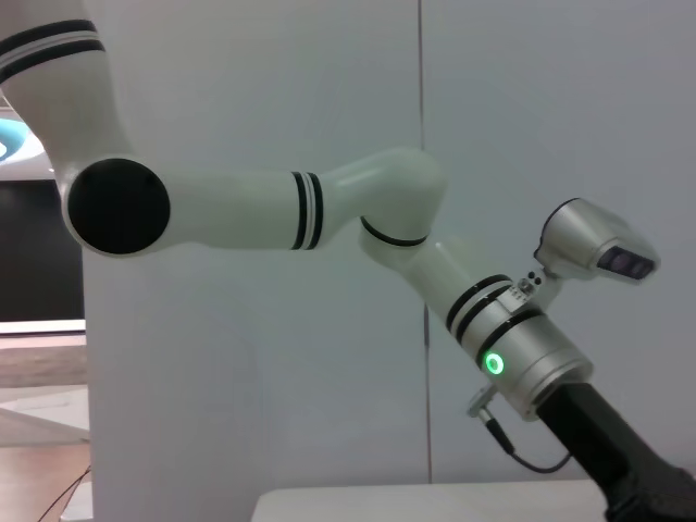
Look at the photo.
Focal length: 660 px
Operator: the camera and the point at (x=119, y=24) more than 100 centimeters apart? Write 1 for yes and 0 for no.
Robot: 0
Operator: the depth at the point at (x=293, y=381) in cm? Leave out the unit.
Robot: 68.4
Operator: Roughly how far is the point at (x=679, y=212) from the point at (x=145, y=494) in the actual scene in cm? Leave out the unit.
Robot: 63.2
Operator: Tell me the distance from the viewpoint to the point at (x=679, y=212). [cm] Leave out the unit.
Robot: 71.0
Operator: camera to the point at (x=623, y=213) distance pls
[cm] Leave out the unit.
Robot: 70.5
Operator: What's the camera's distance to the point at (x=152, y=500) in cm? Leave out the unit.
Robot: 68.2
Operator: What depth does the camera see the point at (x=145, y=494) at in cm? Leave out the unit.
Robot: 68.1
Operator: In this picture, how far from the camera is the point at (x=269, y=138) in cm? Leave out the unit.
Robot: 67.1
